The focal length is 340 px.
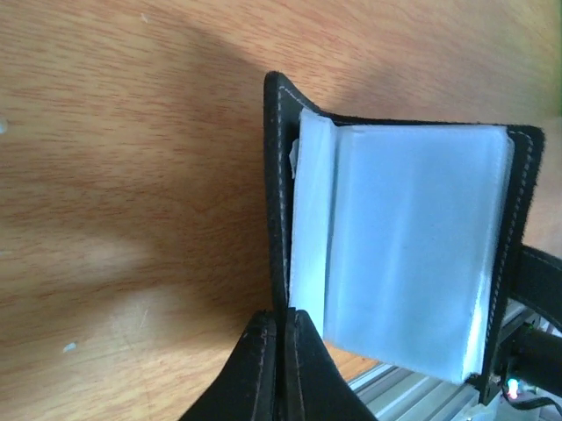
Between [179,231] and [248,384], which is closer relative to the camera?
[248,384]

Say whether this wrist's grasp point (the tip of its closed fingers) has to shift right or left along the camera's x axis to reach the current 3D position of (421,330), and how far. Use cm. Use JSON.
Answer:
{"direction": "right", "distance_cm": 4.2}

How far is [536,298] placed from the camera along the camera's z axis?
0.371 ft

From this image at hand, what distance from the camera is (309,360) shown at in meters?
0.066

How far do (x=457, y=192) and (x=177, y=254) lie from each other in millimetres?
86

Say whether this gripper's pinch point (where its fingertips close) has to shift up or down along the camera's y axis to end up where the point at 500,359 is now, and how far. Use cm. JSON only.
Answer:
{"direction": "down", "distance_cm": 12.9}

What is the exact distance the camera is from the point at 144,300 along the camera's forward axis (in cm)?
10.9

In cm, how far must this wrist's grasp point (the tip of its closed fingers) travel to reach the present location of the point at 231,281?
3.9

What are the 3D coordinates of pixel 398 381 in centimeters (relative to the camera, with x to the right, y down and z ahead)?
(8.7, 12.5, 24.6)

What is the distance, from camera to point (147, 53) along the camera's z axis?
0.097m

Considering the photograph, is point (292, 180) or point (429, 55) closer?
point (292, 180)

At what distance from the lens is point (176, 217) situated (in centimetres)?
11.1

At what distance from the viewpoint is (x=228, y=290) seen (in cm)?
12.9

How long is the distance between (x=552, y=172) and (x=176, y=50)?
495mm

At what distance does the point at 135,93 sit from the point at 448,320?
0.364 ft

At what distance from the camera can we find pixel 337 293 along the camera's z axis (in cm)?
10.8

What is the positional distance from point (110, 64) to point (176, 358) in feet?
0.315

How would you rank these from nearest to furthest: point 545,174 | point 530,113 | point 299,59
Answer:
point 299,59
point 530,113
point 545,174

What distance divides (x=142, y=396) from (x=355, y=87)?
5.89 inches

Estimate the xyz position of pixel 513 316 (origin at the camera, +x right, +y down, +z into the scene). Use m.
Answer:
(0.279, 0.129, 0.404)

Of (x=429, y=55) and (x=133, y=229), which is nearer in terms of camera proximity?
(x=133, y=229)

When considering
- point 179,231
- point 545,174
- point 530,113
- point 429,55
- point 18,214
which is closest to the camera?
point 18,214

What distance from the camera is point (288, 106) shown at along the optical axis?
8.7 centimetres

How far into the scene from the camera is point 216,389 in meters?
0.057

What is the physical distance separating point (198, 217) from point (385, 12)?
133mm

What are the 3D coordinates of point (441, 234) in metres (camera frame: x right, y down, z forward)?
(0.045, 0.007, 0.095)

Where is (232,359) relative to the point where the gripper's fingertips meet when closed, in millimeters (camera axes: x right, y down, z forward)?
(-10, -4, -28)
